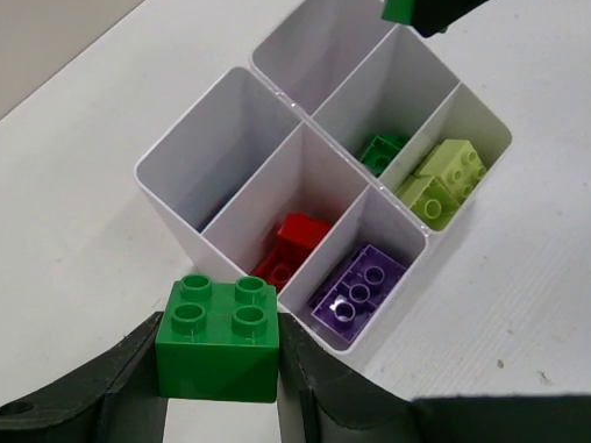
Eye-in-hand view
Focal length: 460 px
**Question:** If a tool sweeps the purple brick seen at column 360, row 284 leftward in the camera image, does the purple brick seen at column 360, row 284 get closer to the teal-and-green brick seen at column 218, row 335?
**Answer:** yes

**Question:** Comparing closeness to the camera, which of these claims is accurate: the teal-and-green brick seen at column 218, row 335 is nearer or the purple brick seen at column 360, row 284 is nearer?
**Answer:** the teal-and-green brick is nearer

**Question:** If the purple brick seen at column 360, row 284 were moved to exactly where the teal-and-green brick seen at column 218, row 335 is, would it look bigger in the photo?
**Answer:** yes

**Question:** If someone pokes the left side of the teal-and-green brick seen at column 218, row 335 from the camera's perspective, does it slide farther or closer with respect to the purple brick seen at column 360, row 284?
**Answer:** closer

